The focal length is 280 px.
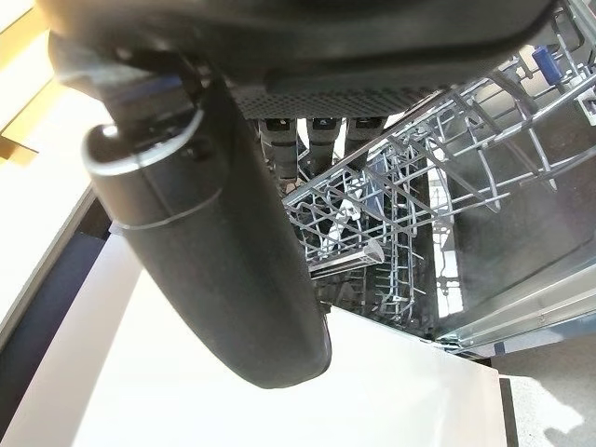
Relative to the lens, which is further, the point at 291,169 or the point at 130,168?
the point at 291,169

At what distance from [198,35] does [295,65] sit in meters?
0.016

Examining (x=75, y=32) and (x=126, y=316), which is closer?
(x=75, y=32)

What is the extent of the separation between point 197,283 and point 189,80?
0.039 metres

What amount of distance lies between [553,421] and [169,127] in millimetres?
957

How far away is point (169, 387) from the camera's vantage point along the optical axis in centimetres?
25.1

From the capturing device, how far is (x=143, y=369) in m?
0.240

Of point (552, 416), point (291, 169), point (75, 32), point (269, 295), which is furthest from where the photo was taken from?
point (552, 416)

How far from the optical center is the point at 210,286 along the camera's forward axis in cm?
6.1

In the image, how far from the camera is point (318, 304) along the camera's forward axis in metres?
0.087

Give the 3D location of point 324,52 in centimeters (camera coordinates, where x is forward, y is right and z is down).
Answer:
(4.7, 0.5, -3.0)

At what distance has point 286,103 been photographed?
0.066m

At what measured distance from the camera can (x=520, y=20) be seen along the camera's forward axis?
43 millimetres

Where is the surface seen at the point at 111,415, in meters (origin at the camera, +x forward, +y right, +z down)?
(0.216, -0.140, 0.138)

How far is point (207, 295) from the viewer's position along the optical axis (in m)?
0.062

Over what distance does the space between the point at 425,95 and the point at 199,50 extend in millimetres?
46

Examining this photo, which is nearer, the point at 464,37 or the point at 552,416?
the point at 464,37

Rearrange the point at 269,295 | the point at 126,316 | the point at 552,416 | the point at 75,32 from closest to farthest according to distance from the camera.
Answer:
the point at 75,32 < the point at 269,295 < the point at 126,316 < the point at 552,416

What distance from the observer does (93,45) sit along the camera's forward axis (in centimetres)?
4.4

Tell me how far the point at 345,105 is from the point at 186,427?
11.47 inches

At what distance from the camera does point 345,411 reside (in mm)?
375

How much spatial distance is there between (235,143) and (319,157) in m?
0.123

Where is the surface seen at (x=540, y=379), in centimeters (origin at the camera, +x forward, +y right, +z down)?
(67.9, 59.9, 35.4)
